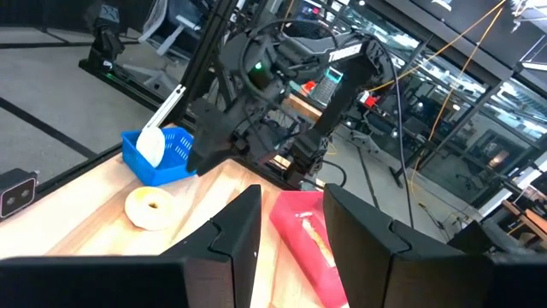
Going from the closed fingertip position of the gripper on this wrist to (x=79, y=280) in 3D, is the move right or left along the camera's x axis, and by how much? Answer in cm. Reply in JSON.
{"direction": "left", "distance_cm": 3.4}

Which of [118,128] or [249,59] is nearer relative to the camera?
[249,59]

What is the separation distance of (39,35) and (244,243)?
11.164 feet

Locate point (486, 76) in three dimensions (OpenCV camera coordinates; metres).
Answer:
(2.727, -0.979, 3.497)

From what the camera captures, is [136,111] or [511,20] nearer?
[136,111]

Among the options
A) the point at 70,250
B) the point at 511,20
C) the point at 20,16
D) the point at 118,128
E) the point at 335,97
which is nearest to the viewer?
the point at 70,250

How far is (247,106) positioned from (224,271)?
381 mm

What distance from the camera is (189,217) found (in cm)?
51.5

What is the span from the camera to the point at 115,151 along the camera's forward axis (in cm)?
54.9

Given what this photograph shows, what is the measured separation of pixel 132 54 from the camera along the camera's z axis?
120.62 inches

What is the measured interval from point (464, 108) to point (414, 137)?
705 mm

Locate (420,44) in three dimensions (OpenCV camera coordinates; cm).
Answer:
(190.7, -140.2, 353.3)

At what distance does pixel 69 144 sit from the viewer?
1.688 m

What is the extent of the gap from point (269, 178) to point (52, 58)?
2.549 metres

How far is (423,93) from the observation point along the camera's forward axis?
147.61 inches

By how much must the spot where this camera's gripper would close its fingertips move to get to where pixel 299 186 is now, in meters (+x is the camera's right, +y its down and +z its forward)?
(0.067, 0.070, 0.664)

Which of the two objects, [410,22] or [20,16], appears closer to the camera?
[20,16]

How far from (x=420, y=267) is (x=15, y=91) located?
2481mm

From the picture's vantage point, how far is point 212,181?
63.9 cm

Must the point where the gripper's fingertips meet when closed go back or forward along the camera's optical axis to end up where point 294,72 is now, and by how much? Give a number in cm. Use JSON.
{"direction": "forward", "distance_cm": 30.9}

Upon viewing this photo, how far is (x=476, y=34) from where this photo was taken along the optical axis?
3.340m

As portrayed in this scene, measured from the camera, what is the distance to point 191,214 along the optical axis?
0.524 metres

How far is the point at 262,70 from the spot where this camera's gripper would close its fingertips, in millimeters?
305

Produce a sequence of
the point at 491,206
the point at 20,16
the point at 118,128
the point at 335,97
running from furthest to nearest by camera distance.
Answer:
the point at 491,206
the point at 20,16
the point at 118,128
the point at 335,97

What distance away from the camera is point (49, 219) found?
378mm

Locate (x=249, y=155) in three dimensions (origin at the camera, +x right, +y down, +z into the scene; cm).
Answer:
(-3.7, 0.2, 46.2)

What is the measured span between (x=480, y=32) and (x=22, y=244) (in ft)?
14.423
